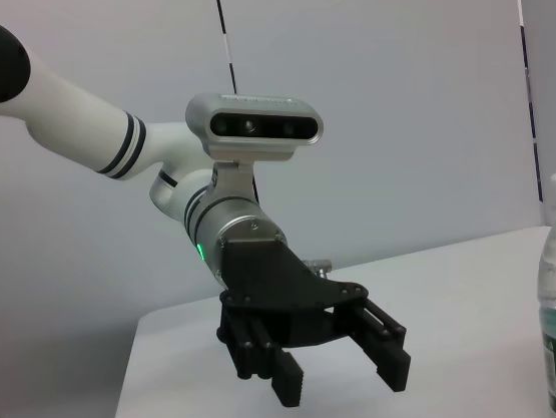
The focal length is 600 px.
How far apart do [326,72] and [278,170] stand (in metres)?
0.150

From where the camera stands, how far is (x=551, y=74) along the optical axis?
0.804m

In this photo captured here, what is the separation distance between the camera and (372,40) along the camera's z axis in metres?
0.830

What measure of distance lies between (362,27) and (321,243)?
305 millimetres

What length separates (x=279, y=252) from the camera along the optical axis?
0.423 m

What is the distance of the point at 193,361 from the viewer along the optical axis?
2.108 feet

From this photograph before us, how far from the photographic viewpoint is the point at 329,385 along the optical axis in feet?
1.770

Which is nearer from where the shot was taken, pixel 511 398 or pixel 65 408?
pixel 511 398

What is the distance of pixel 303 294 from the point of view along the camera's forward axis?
1.253ft

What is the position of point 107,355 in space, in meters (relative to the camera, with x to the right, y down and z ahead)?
(-0.239, 0.205, 0.855)

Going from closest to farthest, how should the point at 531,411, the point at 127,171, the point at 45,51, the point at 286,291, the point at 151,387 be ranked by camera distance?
the point at 286,291 → the point at 531,411 → the point at 127,171 → the point at 151,387 → the point at 45,51

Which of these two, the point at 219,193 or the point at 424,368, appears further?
the point at 424,368

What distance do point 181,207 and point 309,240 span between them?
0.393m

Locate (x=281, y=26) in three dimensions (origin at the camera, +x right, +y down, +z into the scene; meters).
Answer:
(0.004, -0.245, 0.817)

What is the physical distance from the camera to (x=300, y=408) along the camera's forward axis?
509 mm

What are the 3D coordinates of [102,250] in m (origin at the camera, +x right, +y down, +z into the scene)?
(-0.240, 0.056, 0.831)

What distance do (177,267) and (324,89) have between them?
0.321 metres

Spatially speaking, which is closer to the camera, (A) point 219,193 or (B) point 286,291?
(B) point 286,291

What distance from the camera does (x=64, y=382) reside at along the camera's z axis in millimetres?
854

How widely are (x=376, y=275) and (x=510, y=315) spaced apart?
8.69 inches

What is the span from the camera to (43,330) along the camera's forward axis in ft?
2.752

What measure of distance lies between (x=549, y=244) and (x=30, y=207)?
0.659m

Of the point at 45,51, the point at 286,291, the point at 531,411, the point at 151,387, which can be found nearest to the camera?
the point at 286,291
